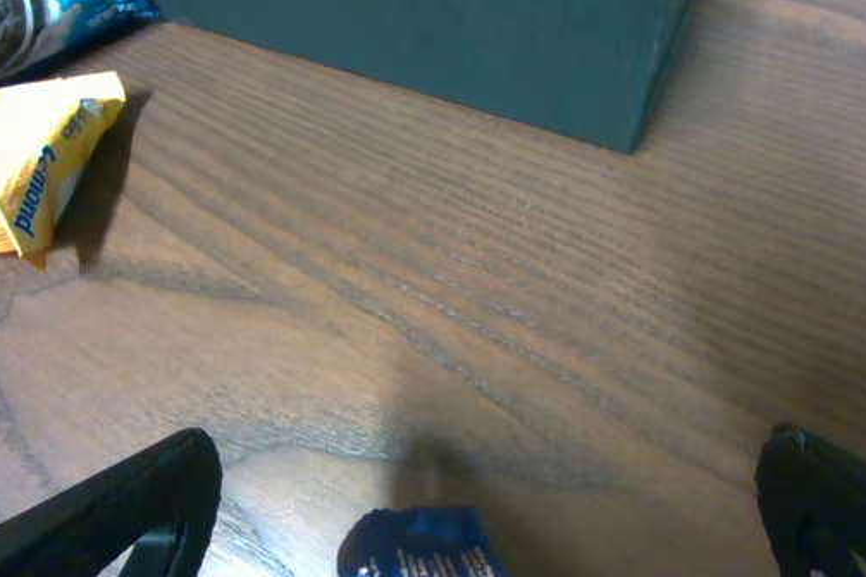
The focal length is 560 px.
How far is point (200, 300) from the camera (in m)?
0.171
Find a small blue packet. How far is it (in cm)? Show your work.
Pixel: (417, 541)
Endpoints: (343, 542), (488, 542)
Size in pixels = 488 - 343 = 145 px
True size ~ 3.1 cm
Distance = focal length * true size / size in pixels = 560 * 3.1 / 145 = 12.0 cm
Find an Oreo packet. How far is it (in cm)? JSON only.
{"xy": [28, 7], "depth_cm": 20.1}
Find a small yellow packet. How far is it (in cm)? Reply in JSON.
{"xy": [19, 131], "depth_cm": 17.6}
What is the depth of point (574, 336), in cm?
15.9
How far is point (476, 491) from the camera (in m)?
0.141
